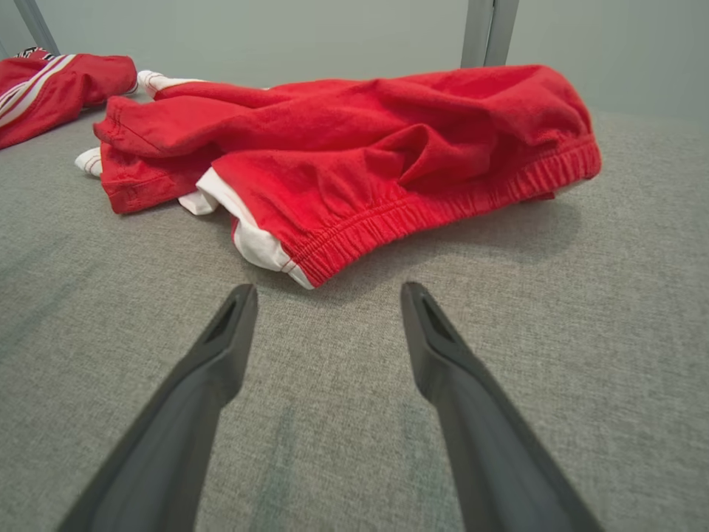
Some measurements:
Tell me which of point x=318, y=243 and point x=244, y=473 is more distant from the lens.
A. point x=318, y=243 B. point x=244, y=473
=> A
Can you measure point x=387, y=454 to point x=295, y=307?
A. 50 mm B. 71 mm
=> B
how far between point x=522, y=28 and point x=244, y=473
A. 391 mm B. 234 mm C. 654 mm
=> C
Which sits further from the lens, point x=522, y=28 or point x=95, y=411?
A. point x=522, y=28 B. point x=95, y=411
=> A
